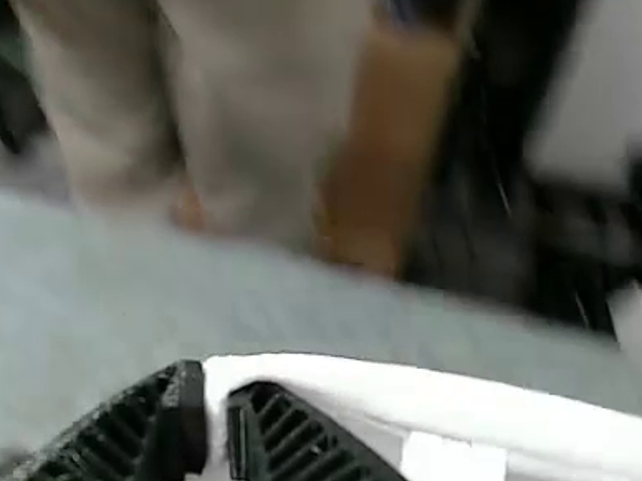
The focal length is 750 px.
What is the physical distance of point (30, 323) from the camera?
0.58 meters

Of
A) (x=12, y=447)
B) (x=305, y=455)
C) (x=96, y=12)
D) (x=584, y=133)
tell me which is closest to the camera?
(x=305, y=455)

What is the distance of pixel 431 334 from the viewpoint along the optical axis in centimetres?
60.8

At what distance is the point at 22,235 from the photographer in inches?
26.29

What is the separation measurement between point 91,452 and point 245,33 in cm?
57.4

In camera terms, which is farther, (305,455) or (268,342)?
(268,342)

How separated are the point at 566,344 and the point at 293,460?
0.55 m

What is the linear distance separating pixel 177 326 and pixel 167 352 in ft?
0.10

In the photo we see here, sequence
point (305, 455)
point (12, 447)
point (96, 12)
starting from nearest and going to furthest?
point (305, 455) → point (12, 447) → point (96, 12)

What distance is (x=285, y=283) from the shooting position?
64.2cm

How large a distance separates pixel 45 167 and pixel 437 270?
0.86m

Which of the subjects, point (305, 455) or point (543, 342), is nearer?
point (305, 455)

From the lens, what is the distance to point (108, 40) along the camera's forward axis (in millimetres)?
725

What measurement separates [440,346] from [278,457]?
0.51 m

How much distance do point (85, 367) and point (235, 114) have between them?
0.28 meters

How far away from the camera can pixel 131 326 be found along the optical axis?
589 mm

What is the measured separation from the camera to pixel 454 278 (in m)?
1.41

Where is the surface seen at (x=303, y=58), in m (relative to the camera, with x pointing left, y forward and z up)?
(0.015, 0.661, 0.158)

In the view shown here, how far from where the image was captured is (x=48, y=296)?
608 mm

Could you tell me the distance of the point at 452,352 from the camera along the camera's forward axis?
1.952 ft

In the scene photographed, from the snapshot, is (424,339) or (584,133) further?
(584,133)

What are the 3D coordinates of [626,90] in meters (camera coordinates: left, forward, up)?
(-0.493, 1.300, 0.245)

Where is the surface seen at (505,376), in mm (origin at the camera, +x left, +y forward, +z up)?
(-137, 580, -101)
